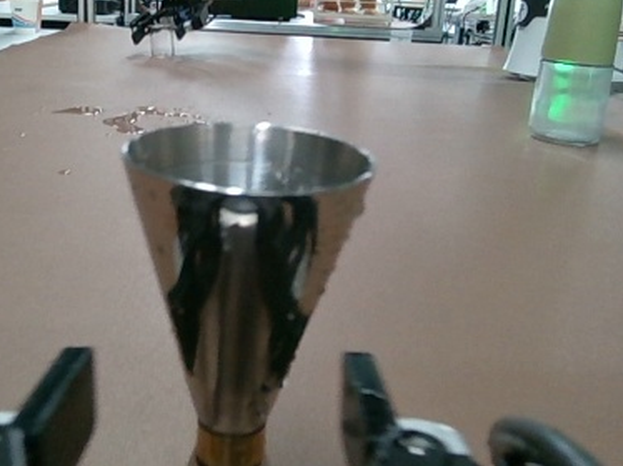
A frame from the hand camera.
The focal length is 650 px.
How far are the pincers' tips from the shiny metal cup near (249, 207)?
8.3cm
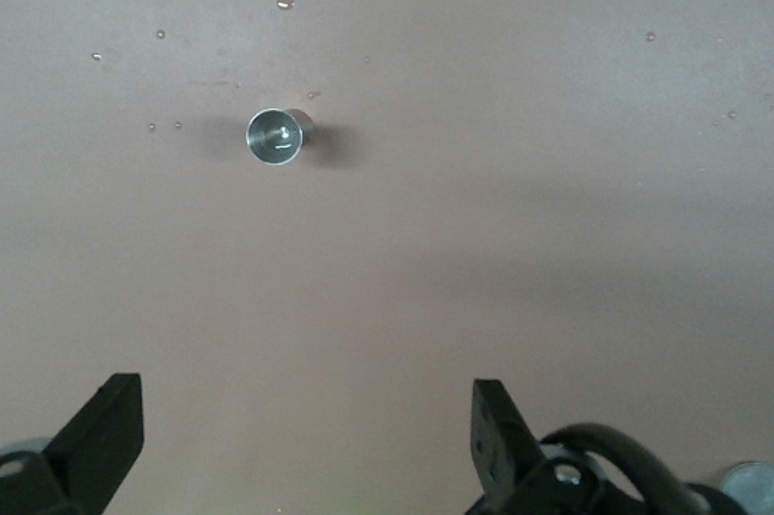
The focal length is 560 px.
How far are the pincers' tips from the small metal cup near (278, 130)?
34.1cm
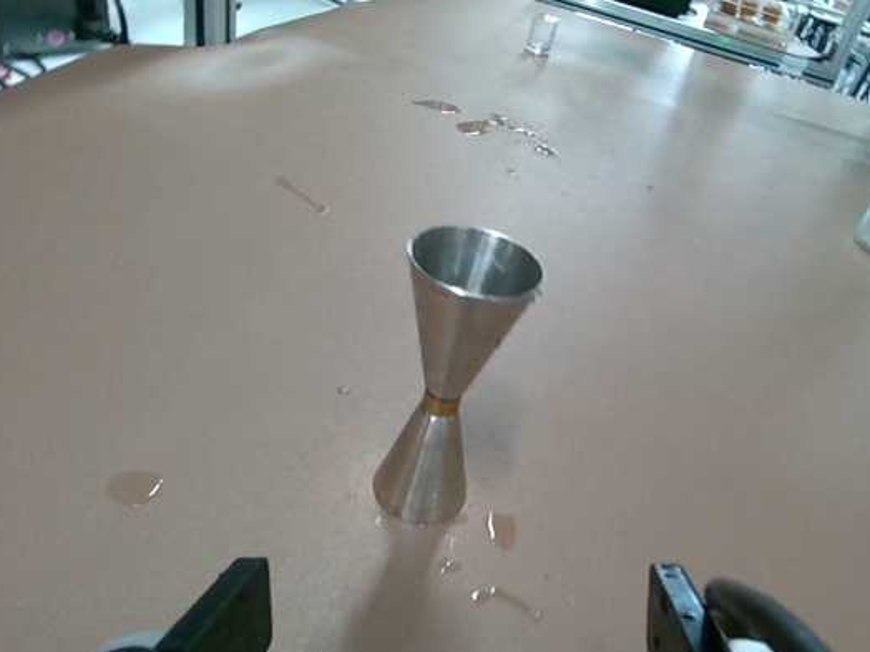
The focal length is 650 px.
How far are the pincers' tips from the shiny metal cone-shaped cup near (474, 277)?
11.4cm
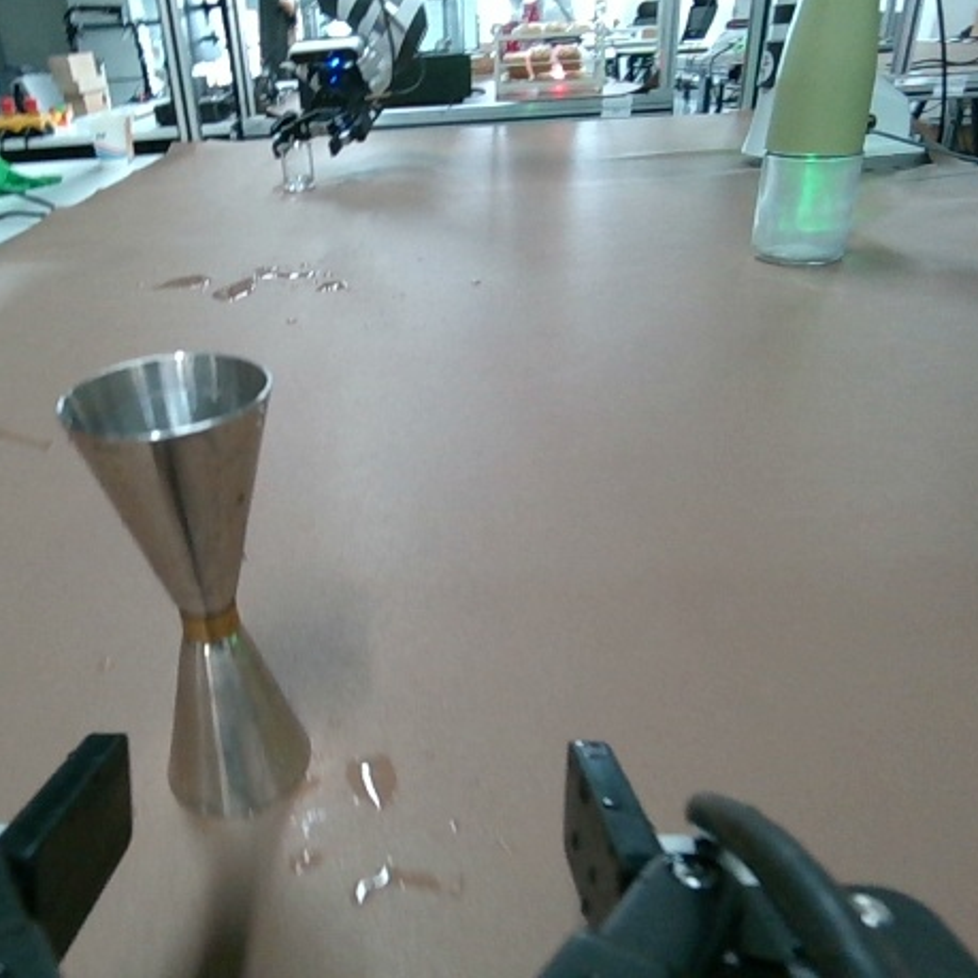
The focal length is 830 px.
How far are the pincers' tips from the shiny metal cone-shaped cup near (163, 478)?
7.4cm
